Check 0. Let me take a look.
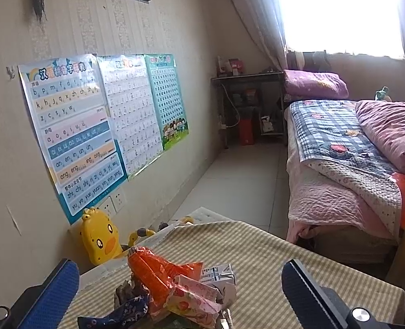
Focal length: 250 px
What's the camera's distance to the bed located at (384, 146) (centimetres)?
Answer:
71.0cm.
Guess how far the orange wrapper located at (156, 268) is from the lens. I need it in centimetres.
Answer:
34.2cm.
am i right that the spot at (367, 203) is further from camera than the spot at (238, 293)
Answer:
Yep.
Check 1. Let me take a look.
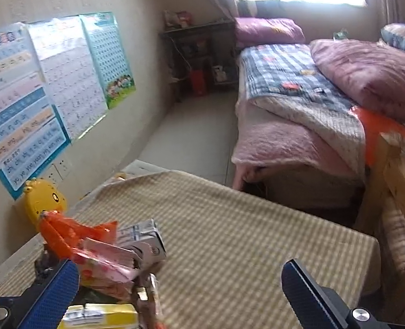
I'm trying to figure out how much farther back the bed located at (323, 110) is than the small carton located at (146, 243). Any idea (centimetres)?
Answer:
20.0cm.
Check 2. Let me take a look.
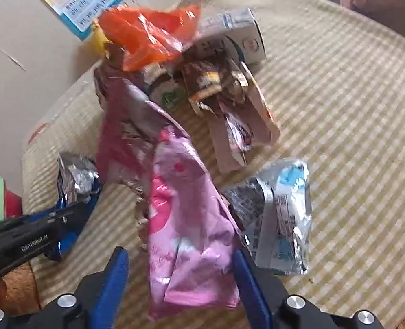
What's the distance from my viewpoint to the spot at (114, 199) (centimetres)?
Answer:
24.0cm.
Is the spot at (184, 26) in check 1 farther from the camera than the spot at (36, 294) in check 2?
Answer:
Yep.
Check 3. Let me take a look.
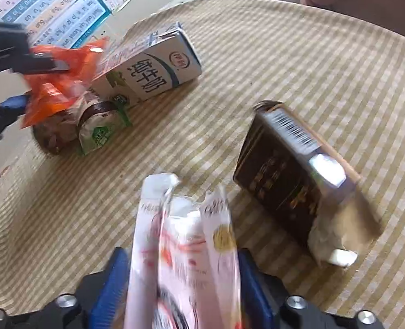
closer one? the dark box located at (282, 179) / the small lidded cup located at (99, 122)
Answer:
The dark box.
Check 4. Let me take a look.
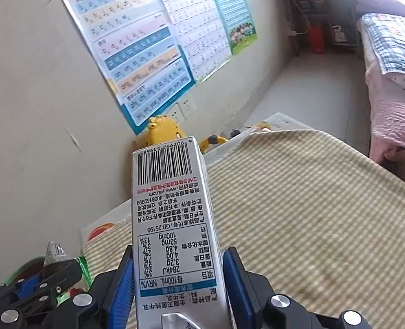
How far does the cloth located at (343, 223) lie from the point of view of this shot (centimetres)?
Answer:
31.6cm.
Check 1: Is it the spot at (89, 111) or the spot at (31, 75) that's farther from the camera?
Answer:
The spot at (89, 111).
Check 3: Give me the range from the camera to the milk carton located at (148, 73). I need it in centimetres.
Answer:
22.4cm.
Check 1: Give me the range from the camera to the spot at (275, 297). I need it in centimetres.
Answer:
25.3cm.
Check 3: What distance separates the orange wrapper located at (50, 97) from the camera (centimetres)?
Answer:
17.6cm.
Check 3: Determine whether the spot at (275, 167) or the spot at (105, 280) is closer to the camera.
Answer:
The spot at (105, 280).
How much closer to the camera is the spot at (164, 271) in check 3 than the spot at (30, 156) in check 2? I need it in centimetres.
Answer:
24.9cm.
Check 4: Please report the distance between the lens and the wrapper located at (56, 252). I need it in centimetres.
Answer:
18.7cm.
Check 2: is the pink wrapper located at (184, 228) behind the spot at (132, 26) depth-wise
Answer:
Nope.
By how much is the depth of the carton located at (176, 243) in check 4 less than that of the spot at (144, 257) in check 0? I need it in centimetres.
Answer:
25.0cm.
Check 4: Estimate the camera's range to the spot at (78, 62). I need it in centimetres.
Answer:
62.3cm.
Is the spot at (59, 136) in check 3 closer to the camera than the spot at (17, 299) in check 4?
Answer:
Nope.
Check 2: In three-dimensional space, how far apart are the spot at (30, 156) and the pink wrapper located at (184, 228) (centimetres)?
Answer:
35.9cm.
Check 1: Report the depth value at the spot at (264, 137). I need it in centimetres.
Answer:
48.4cm.
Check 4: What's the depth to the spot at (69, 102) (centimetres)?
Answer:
62.4cm.
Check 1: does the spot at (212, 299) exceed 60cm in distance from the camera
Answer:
Nope.
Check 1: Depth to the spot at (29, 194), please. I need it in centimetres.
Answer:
67.1cm.
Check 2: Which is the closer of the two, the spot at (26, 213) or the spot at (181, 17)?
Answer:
The spot at (181, 17).
